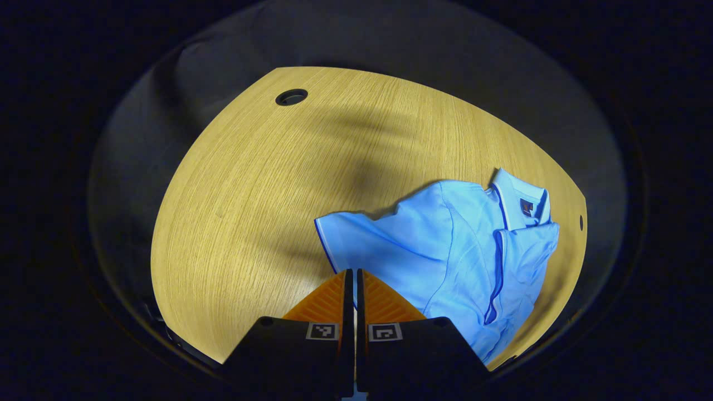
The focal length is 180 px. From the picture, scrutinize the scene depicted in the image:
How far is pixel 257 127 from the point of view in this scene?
8.88 inches

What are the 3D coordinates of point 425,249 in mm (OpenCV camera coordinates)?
(69, 51, 166)

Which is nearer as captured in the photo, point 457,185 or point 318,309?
point 318,309

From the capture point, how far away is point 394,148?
21.7 centimetres

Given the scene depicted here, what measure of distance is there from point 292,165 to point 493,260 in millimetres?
290

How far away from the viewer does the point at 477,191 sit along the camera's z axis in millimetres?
193

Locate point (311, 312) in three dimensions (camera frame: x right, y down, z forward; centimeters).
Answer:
(-2.5, 6.6, 7.7)

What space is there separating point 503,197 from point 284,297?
31.5 cm

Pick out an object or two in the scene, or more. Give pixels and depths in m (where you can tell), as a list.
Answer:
- wooden table [262,195]: 0.193 m
- sleeve [367,239]: 0.167 m
- light blue shirt [462,256]: 0.167 m
- small dark neck label [526,207]

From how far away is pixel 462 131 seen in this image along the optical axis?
0.232 m

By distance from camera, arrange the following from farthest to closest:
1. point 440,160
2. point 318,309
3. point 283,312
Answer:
point 440,160, point 283,312, point 318,309

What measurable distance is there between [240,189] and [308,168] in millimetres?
96

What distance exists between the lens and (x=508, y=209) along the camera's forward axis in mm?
186

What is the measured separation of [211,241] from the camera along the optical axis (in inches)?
6.73

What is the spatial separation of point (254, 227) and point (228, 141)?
0.179m

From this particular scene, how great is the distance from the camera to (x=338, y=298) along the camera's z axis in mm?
94

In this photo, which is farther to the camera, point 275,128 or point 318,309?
point 275,128

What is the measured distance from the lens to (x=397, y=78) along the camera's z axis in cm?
26.3
